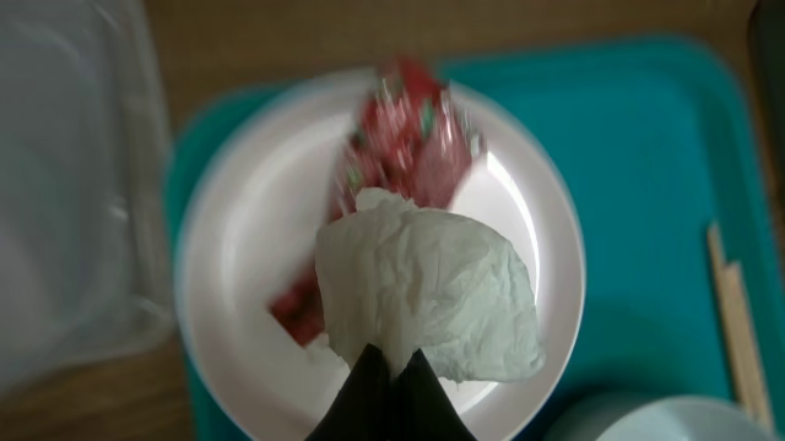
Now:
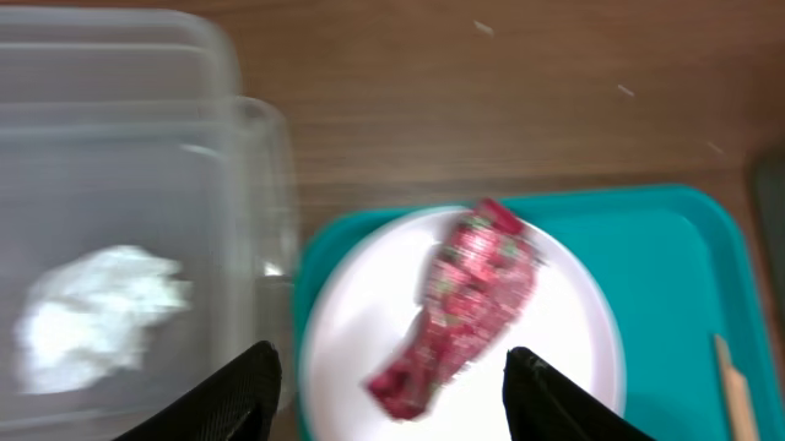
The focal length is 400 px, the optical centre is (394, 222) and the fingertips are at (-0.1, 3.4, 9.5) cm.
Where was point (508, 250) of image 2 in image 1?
[428, 121]
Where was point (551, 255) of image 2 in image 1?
[490, 131]
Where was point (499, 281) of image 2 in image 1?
[421, 165]
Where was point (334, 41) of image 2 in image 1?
out of view
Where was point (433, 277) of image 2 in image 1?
[343, 171]
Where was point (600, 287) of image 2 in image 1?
[560, 172]
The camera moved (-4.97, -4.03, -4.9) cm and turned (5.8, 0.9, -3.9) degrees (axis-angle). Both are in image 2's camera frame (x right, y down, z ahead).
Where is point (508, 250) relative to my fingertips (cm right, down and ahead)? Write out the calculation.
Match in image 1: (428, 121)
Lens distortion: small
Corrected for the turn = (428, 121) rotated by (-5.8, -0.9, 3.9) degrees = (426, 165)
Shift in y = 165 - 250 = -85 px
Pixels from centre = 165 - 222 = -57 px
Depth = (focal length * move down - pixels from centre * move ahead) / shift = (400 * (-4.03) - (-57) * (-4.9)) / (-85) = (-1612 - 279.3) / (-85) = -1891.3 / (-85) = 22.3 cm
Right of the camera = (x - centre x) * depth / focal length = (508 - 394) * 22.3 / 400 = 6.4 cm
Down from the camera = (y - centre y) * depth / focal length = (250 - 222) * 22.3 / 400 = 1.6 cm
Offset = (right, down, depth) - fingertips = (6.4, 1.6, 22.3) - (-0.1, 3.4, 9.5) = (6.5, -1.8, 12.8) cm
Between the fingers? no
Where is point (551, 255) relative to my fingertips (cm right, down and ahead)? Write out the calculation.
Match in image 1: (490, 131)
Lens distortion: small
Corrected for the turn = (490, 131) rotated by (-5.8, -0.9, 3.9) degrees = (486, 179)
Shift in y = 179 - 255 = -76 px
Pixels from centre = 179 - 222 = -43 px
Depth = (focal length * move down - pixels from centre * move ahead) / shift = (400 * (-4.03) - (-43) * (-4.9)) / (-76) = (-1612 - 210.7) / (-76) = -1822.7 / (-76) = 24.0 cm
Right of the camera = (x - centre x) * depth / focal length = (551 - 394) * 24.0 / 400 = 9.4 cm
Down from the camera = (y - centre y) * depth / focal length = (255 - 222) * 24.0 / 400 = 2.0 cm
Offset = (right, down, depth) - fingertips = (9.4, 2.0, 24.0) - (-0.1, 3.4, 9.5) = (9.5, -1.4, 14.5) cm
Between the fingers? no
